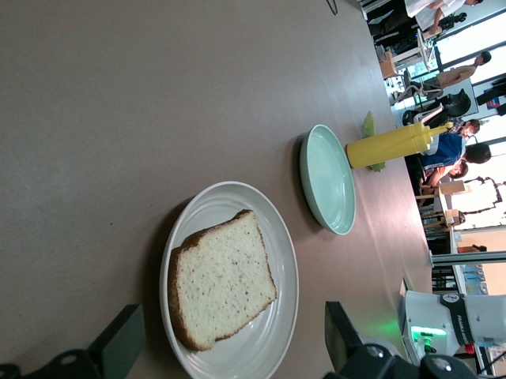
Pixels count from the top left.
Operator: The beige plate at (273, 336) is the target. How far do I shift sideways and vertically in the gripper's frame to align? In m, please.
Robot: 0.030 m right, 0.117 m down
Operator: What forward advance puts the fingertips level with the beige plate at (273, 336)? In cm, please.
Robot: approximately 17.2 cm
